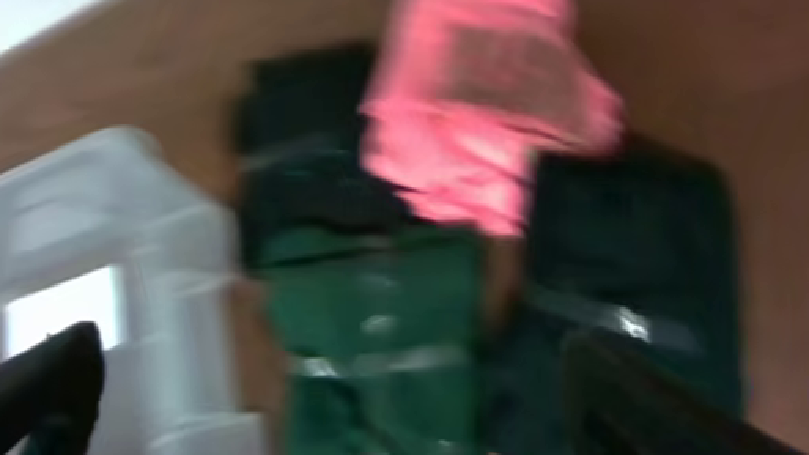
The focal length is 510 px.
How far should the end effector advance along its axis to be level with the green garment at x=372, y=296 in centimeters? Tell me briefly. The green garment at x=372, y=296: 18.9 centimetres.
How far must the end effector move forward until its tips are level with the pink garment at x=487, y=95 in centimeters? Tell me briefly. 25.9 centimetres along the approach axis.
After a 40 centimetres push forward along its pointing axis, is the end effector still shy of the black garment at x=630, y=258? No.
The gripper needs to line up with the black garment at x=630, y=258; what side-to-side move does that take in centimeters? Tell me briefly. 17.0 centimetres to the right, more or less.
Sideways move to line up with the pink garment at x=487, y=95, please. Answer in centimeters. Tell me briefly. From here, 10.2 centimetres to the right.
Looking at the image, is the green garment at x=372, y=296 situated on the gripper's left or right? Tell me briefly. Right, I think.
